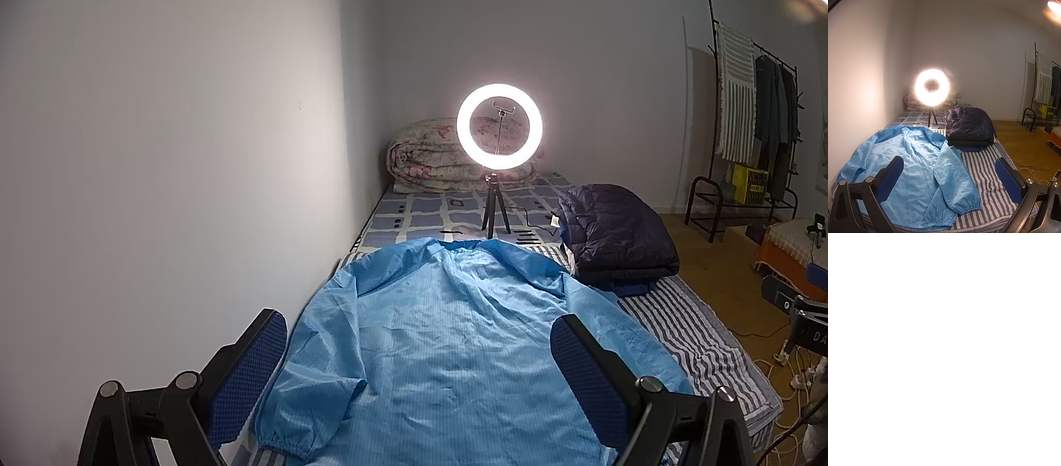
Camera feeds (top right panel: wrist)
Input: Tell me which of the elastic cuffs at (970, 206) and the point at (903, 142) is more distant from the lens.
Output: The point at (903, 142), I'd say.
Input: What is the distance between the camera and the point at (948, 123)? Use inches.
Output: 28.2 in, roughly.
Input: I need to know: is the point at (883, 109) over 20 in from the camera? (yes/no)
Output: Yes
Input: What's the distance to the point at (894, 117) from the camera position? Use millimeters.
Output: The point at (894, 117) sits about 1232 mm away.
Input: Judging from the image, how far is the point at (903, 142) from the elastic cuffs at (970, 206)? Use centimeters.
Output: I get 55.5 cm.
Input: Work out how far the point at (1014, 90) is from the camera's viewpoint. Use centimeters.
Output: The depth is 179.2 cm.
